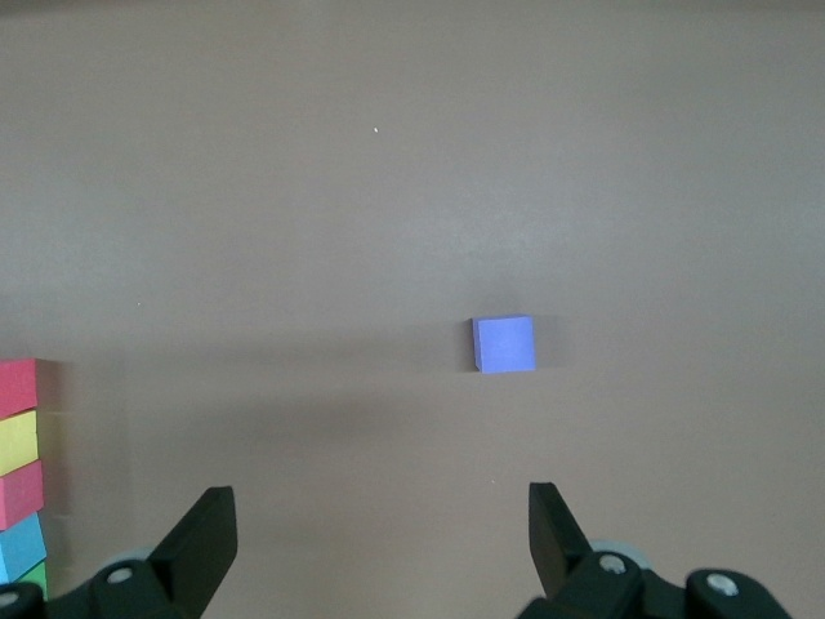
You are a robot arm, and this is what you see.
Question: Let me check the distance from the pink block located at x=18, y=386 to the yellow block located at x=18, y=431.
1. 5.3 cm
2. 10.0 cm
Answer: 1. 5.3 cm

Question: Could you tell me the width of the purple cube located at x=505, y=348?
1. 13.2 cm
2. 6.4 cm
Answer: 2. 6.4 cm

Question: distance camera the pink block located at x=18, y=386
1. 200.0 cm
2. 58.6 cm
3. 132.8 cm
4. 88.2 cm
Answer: 2. 58.6 cm

